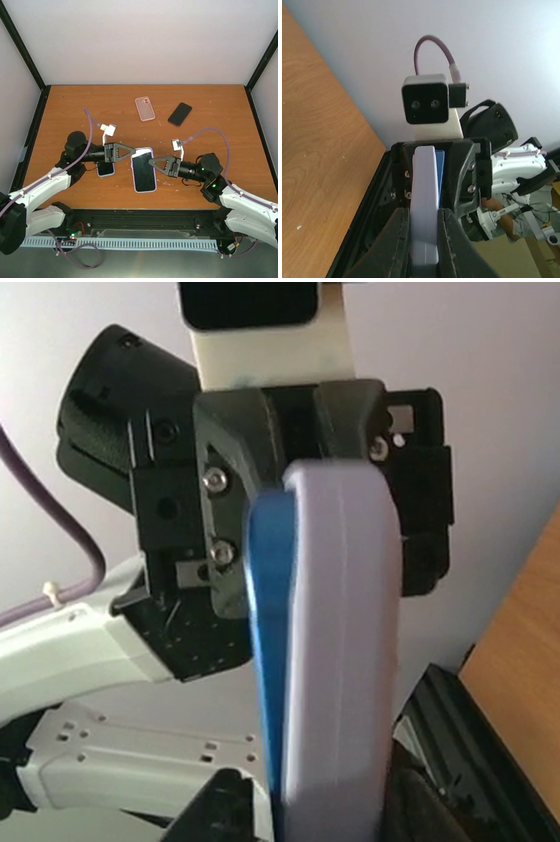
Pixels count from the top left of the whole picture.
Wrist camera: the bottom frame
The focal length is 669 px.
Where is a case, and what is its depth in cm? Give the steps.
Pixel: (348, 604)
Edge pixels: (261, 718), (390, 718)
Size in the image = 390 - 261 = 129 px
Physical size: about 1.5 cm
Depth = focal length * physical size / size in the image = 669 * 1.5 / 129 = 7.8 cm
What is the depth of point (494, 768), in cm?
53.1
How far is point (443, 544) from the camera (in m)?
0.216
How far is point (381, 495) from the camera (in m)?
0.075
